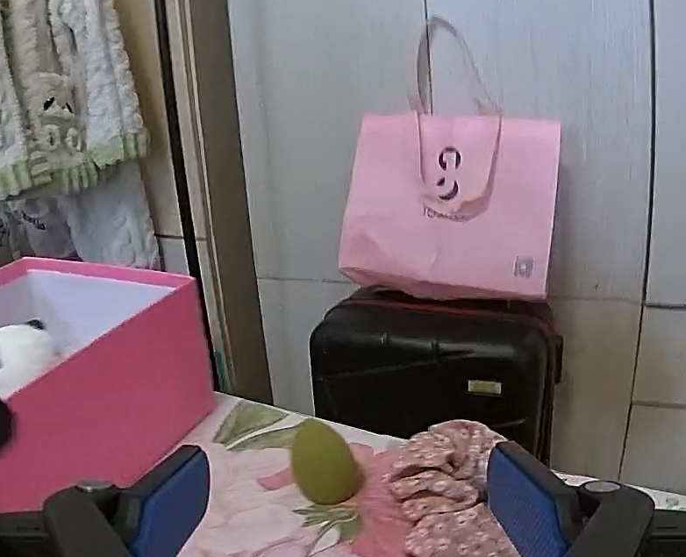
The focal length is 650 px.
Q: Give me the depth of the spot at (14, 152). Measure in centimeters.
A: I'd say 104.5 centimeters.
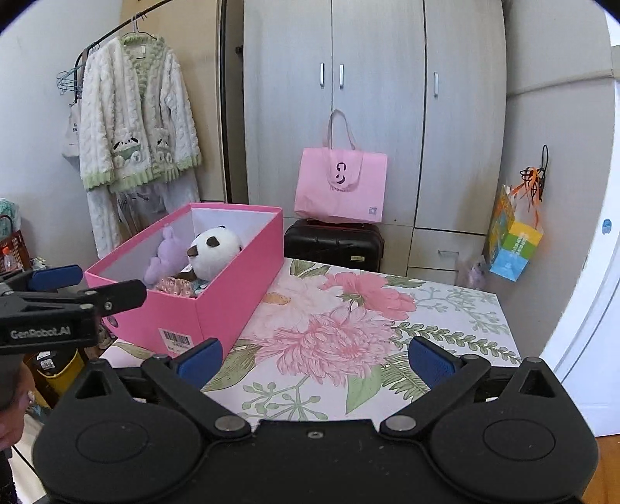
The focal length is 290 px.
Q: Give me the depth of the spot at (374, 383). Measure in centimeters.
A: I'd say 31.6 centimeters.
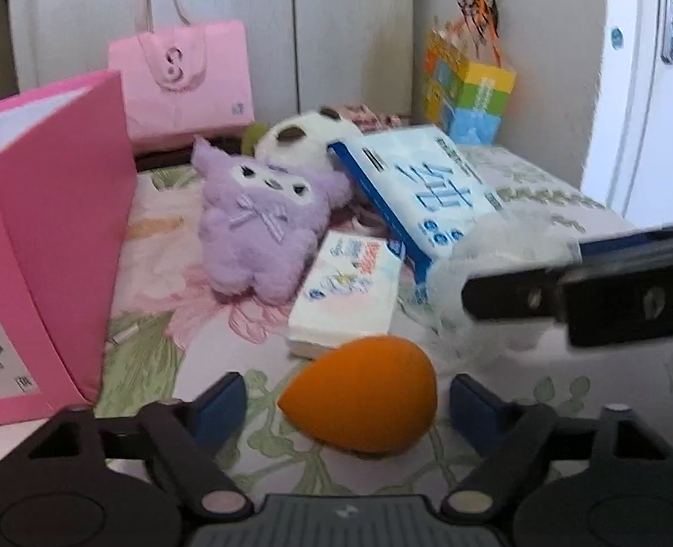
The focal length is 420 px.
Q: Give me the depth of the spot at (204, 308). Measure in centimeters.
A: I'd say 20.9 centimeters.
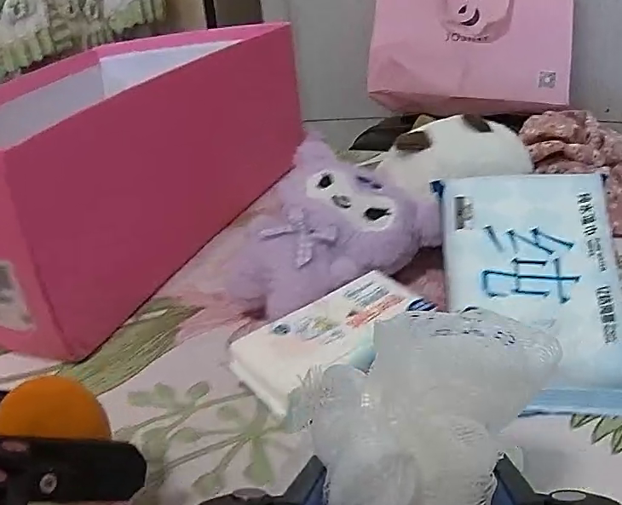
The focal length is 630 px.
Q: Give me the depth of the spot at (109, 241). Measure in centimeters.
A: I'd say 30.6 centimeters.
